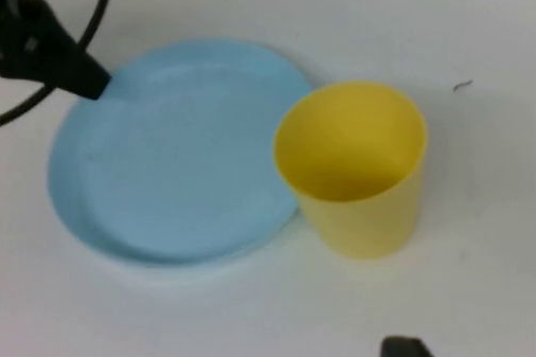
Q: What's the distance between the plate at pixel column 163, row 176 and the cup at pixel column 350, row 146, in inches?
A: Around 5.5 inches, point to point.
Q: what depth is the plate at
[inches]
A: Its depth is about 17.6 inches.
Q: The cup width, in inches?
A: 3.0 inches or so.
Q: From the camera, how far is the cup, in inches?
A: It's about 14.8 inches away.
